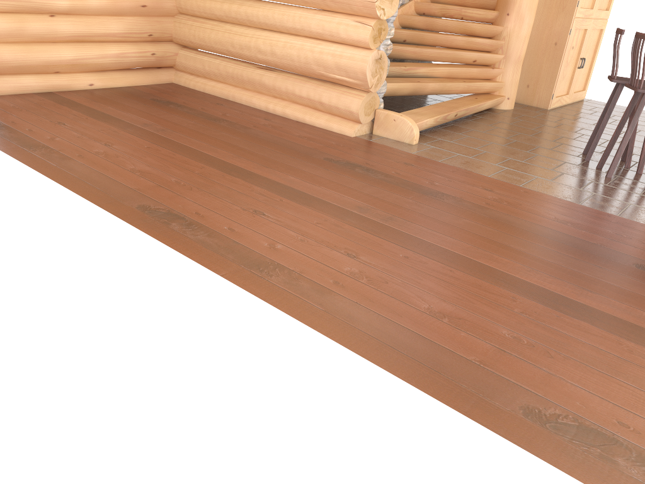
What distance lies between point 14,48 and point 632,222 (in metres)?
6.20

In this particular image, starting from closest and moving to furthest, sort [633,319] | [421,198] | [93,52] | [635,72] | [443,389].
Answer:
[443,389] < [633,319] < [421,198] < [635,72] < [93,52]

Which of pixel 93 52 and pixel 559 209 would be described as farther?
pixel 93 52

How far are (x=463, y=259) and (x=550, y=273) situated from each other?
0.53 meters

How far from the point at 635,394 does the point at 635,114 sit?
373cm

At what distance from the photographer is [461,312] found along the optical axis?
2.88 meters

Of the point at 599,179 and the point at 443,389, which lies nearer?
the point at 443,389

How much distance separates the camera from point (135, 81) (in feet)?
23.3

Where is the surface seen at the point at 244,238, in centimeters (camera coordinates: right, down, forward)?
(-48, -2, 342)

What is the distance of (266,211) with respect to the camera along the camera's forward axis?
384cm

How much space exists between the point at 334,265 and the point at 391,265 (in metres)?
0.34

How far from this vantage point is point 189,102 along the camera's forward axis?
6.58 m

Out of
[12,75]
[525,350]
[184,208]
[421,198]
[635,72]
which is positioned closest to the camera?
[525,350]

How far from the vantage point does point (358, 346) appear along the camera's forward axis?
2527 mm

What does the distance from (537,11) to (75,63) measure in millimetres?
6462

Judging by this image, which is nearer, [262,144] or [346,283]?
[346,283]

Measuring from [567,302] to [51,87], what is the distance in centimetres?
587

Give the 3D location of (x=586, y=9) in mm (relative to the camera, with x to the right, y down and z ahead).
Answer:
(3891, -3435, 8244)

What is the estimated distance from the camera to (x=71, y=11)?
6.22 meters

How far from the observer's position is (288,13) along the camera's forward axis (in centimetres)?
605

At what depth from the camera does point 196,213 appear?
3.69 metres

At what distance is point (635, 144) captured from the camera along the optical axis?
6.97 m

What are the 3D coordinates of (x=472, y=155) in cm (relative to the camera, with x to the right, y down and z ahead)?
(154, -89, 571)
